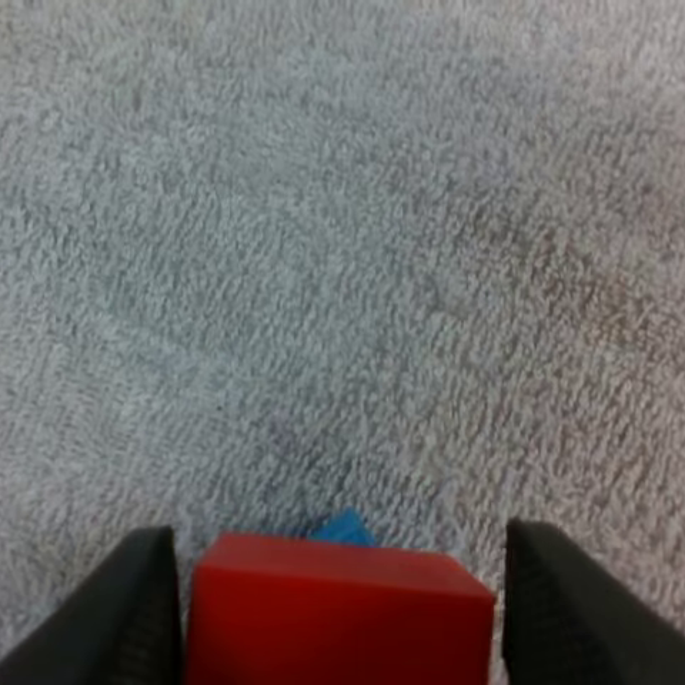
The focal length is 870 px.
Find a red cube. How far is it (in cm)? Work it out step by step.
Position in the image: (287, 612)
Endpoints: (191, 610), (493, 610)
Size in the image = 493 - 191 = 302 px
True size ≈ 3.8 cm
Depth = focal length × true size / size in the image = 870 × 3.8 / 302 = 10.9 cm
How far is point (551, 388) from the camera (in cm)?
17.8
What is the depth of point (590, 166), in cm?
18.1
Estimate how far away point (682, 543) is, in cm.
17.6
